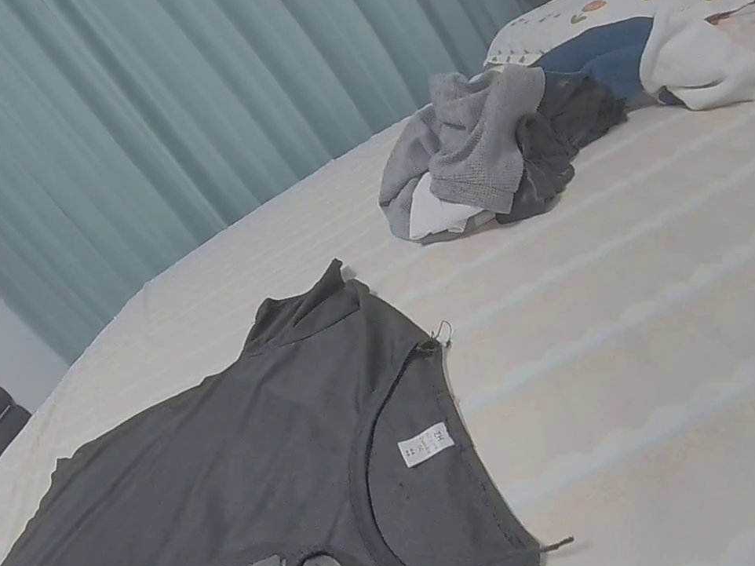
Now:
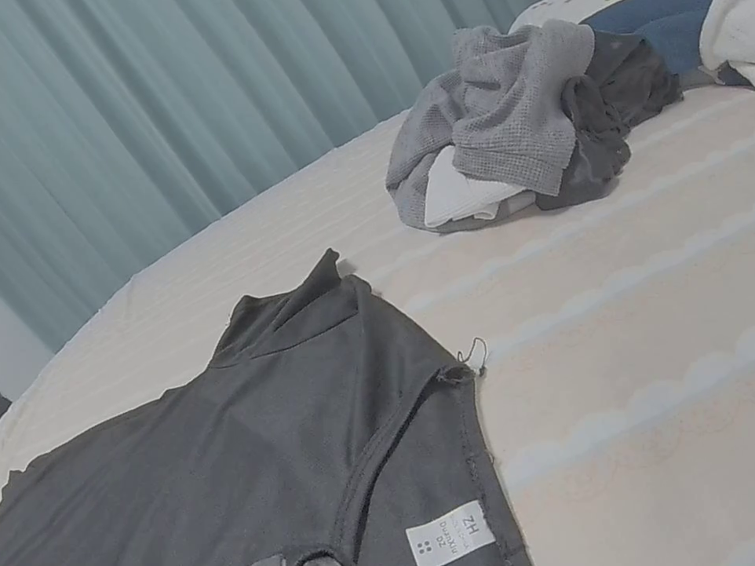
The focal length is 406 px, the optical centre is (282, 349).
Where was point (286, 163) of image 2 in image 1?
[284, 172]
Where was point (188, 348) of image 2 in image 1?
[218, 343]
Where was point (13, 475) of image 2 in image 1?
[61, 462]
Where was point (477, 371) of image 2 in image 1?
[444, 343]
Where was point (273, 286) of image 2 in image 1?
[289, 289]
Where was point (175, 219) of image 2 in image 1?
[181, 227]
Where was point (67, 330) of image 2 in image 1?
[81, 338]
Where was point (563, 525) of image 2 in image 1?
[496, 431]
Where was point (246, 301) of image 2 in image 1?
[268, 302]
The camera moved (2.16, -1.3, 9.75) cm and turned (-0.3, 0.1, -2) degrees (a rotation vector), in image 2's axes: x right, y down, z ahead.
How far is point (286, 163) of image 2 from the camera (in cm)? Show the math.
Same point in image 1: (284, 172)
Lens distortion: too large to triangulate
Depth by eye ≈ 152.8 cm
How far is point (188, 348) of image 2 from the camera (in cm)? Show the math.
Same point in image 1: (218, 343)
Lens distortion: small
Without the rotation = (218, 343) rotated by (0.3, -0.1, 2) degrees = (218, 339)
Shift in x = 218 − 188 = 30 px
Pixels from centre = 218 − 282 = -64 px
Depth = (focal length × move right − pixels from centre × move ahead) / shift = (406 × 2.16 − (-64) × 9.75) / 30 = (876.96 − (-624)) / 30 = 1500.96 / 30 = 50.0 cm
